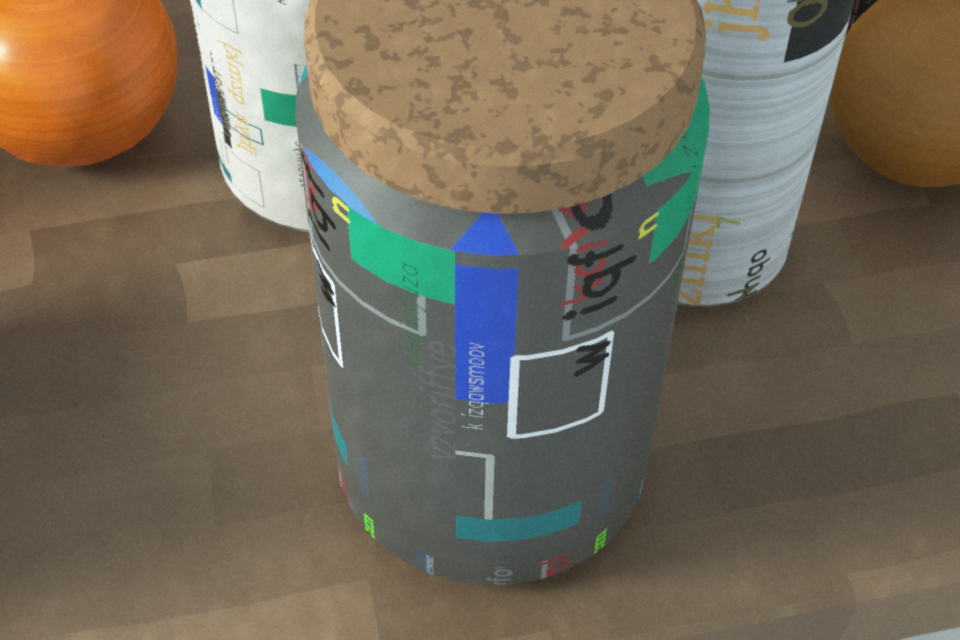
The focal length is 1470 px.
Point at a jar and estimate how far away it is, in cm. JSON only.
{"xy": [498, 263], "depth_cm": 24.7}
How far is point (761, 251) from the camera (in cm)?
37.8
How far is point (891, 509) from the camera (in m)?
0.356
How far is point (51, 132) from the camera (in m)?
0.392
